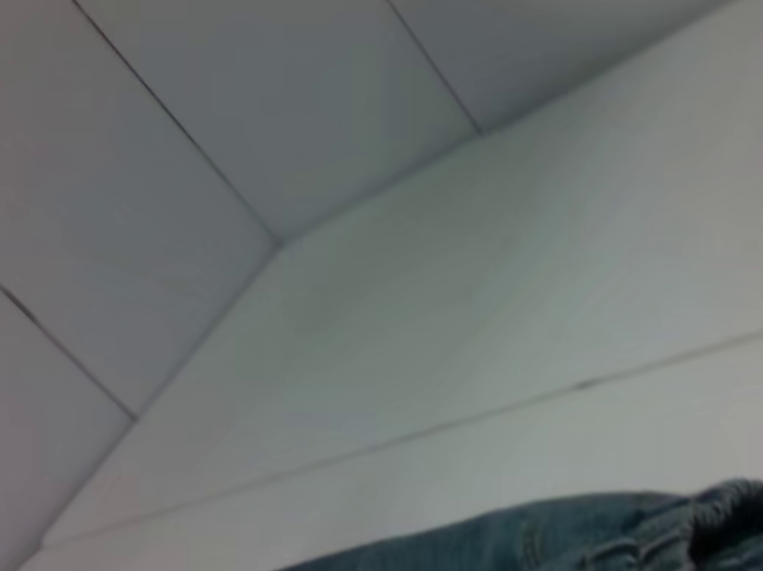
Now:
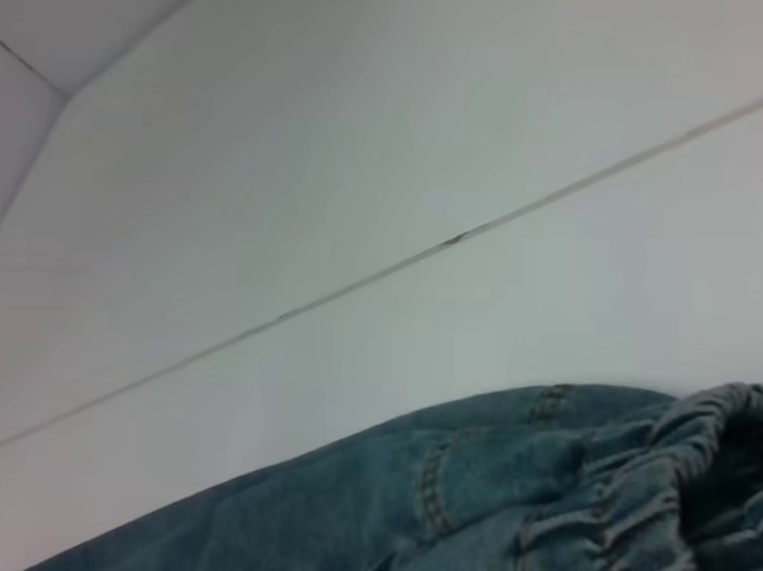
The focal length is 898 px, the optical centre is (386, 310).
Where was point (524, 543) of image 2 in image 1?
[587, 559]
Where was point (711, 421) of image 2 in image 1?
[729, 496]
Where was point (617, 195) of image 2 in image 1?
[715, 364]
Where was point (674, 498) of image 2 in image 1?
[688, 530]
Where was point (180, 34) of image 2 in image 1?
[384, 204]
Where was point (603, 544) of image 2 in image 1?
[638, 558]
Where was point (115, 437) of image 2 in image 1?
[281, 507]
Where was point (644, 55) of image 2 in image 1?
[755, 264]
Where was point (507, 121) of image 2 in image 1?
[640, 300]
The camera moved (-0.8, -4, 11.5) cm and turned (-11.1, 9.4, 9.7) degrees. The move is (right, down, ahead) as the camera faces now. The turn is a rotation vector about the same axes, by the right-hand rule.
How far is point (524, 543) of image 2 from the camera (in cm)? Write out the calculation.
In image 1: (587, 559)
Lens distortion: small
With the camera's turn undone = (587, 559) rotated by (11.1, -9.4, -9.7) degrees = (455, 353)
Disparity in y = 353 − 543 = -190 px
Pixels from centre = 353 − 310 = 43 px
Depth = (focal length × move down − pixels from centre × move ahead) / disparity = (898 × (-4) − 43 × 11.5) / (-190) = (-3592 − 494.5) / (-190) = -4086.5 / (-190) = 21.5 cm
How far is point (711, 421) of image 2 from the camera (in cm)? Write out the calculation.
In image 1: (729, 496)
Lens distortion: small
With the camera's turn undone = (729, 496) rotated by (11.1, -9.4, -9.7) degrees = (575, 271)
Disparity in y = 271 − 421 = -150 px
Pixels from centre = 271 − 310 = -39 px
Depth = (focal length × move down − pixels from centre × move ahead) / disparity = (898 × (-4) − (-39) × 11.5) / (-150) = (-3592 − (-448.5)) / (-150) = -3143.5 / (-150) = 21.0 cm
